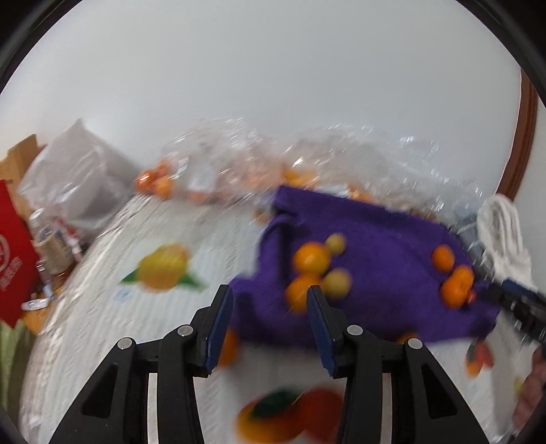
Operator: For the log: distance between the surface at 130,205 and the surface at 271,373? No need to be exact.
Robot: Estimated: 292 mm.
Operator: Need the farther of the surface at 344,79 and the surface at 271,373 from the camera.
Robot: The surface at 344,79 sits farther back.
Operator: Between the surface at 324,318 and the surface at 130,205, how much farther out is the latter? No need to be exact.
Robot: The surface at 130,205 is 182 mm farther back.
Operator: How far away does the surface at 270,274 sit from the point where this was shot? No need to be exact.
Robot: That's 161 mm.
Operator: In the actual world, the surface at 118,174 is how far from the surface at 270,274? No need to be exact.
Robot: Best guess: 471 mm.
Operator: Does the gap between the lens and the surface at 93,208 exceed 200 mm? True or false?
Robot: True
